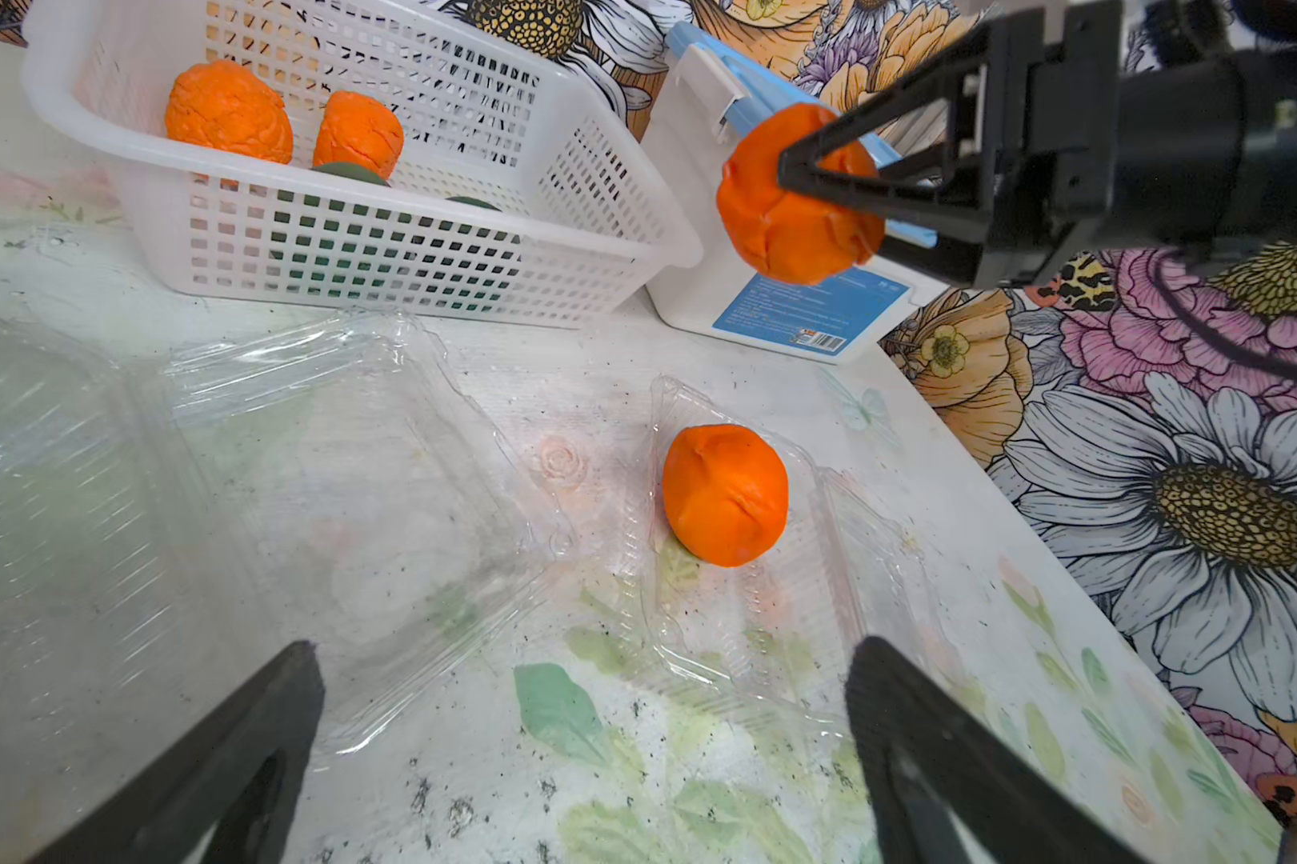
How broad is the orange fruit at pixel (723, 472) in m?
Measured across, the orange fruit at pixel (723, 472) comes to 0.072 m.
